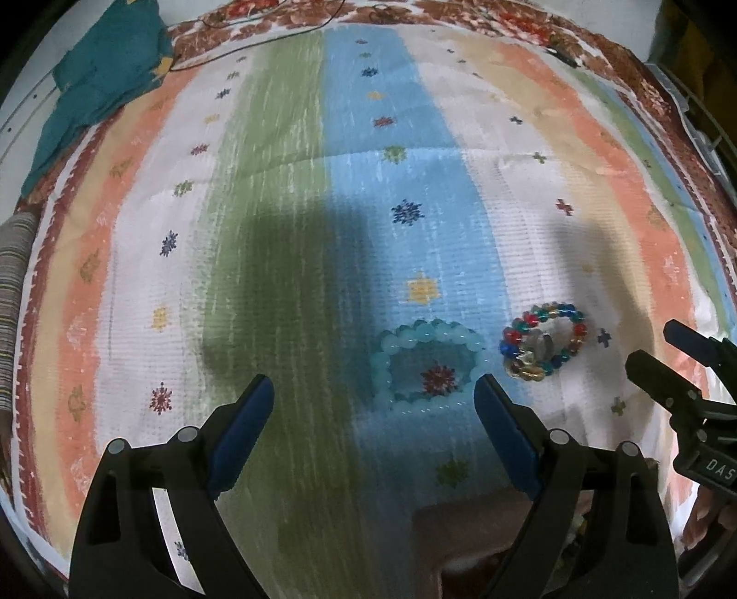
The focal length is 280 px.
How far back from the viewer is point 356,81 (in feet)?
0.823

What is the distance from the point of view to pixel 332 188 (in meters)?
0.199

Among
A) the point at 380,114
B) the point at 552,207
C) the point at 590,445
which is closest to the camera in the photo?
the point at 590,445

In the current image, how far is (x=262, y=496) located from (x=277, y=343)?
95mm

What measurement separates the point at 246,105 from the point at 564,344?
38.0 centimetres

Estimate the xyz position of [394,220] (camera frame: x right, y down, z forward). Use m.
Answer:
(0.015, -0.058, 0.191)

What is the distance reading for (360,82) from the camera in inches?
9.87

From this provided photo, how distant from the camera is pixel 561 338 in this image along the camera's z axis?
0.165 meters

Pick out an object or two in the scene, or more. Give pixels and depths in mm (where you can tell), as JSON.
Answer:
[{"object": "striped roll", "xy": [14, 286]}, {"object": "striped cloth", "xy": [286, 194], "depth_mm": 196}, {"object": "teal cloth", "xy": [102, 79]}, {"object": "pale blue bead bracelet", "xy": [426, 360]}, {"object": "multicoloured bead bracelet", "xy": [544, 343]}, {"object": "metal box", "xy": [461, 530], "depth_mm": 127}]

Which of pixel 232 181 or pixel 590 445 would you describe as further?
pixel 232 181

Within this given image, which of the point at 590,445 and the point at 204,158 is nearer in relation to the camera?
the point at 590,445

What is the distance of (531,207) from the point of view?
0.195 metres

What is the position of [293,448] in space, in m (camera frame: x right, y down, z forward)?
(-0.045, 0.081, 0.140)

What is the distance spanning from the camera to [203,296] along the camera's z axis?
0.546 ft

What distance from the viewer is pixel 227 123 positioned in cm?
22.7

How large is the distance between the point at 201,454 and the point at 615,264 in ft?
1.006

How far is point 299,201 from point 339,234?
0.044 m

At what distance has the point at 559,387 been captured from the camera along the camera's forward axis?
0.512 ft
